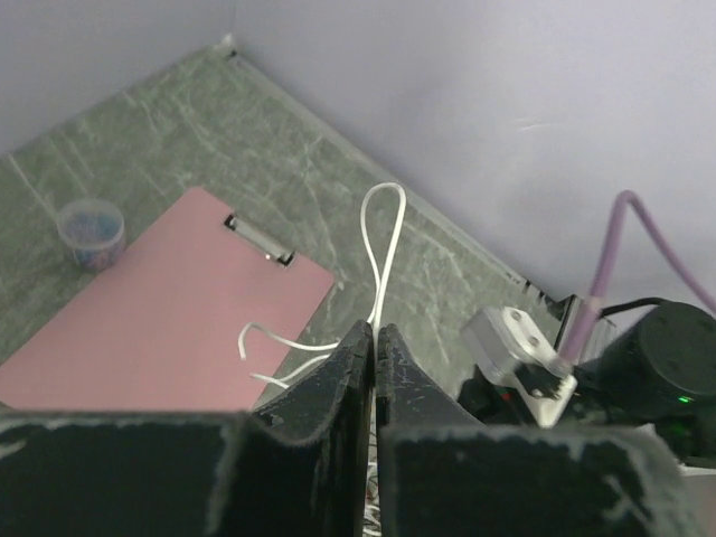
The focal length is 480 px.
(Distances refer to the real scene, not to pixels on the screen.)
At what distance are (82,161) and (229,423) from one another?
0.66 metres

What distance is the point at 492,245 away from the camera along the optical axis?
2.657 feet

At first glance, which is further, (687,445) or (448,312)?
(448,312)

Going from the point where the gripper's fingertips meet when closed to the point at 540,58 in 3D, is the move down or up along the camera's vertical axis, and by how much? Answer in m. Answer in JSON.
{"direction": "up", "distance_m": 0.274}

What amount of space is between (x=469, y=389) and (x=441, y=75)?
0.48m

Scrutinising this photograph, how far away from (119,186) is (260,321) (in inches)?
9.28

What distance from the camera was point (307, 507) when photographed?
0.175 feet

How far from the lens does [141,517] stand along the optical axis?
0.03 m

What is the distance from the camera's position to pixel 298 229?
66.3 cm

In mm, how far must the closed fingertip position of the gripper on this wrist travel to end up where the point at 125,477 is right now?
119

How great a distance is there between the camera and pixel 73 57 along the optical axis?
56.1 centimetres

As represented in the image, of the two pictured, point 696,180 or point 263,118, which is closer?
point 696,180

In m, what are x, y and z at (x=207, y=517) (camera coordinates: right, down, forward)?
(-0.009, 0.016, 0.031)

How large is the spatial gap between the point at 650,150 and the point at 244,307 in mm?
536

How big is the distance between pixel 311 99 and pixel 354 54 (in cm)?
12.5

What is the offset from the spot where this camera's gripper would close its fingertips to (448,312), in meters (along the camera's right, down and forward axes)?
(0.125, 0.045, 0.540)

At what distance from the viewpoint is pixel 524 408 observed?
0.951 feet

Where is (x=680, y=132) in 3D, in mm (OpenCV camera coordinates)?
(384, -162, 541)

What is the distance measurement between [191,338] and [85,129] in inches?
11.83

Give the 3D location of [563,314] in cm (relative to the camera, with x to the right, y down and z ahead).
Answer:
(34.3, 7.7, 77.9)

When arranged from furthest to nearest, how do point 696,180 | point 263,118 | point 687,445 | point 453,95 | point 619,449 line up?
point 263,118 > point 453,95 > point 696,180 > point 687,445 > point 619,449

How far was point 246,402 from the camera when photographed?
0.53 metres

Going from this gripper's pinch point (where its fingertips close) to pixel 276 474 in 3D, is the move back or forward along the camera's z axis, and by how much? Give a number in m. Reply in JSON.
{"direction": "back", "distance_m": 0.108}

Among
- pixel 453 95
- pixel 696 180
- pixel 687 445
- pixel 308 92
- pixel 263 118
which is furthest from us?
pixel 308 92

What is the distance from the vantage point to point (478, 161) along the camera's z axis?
0.71 m

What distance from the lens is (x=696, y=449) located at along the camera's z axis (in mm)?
304

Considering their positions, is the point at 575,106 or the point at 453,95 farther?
the point at 453,95
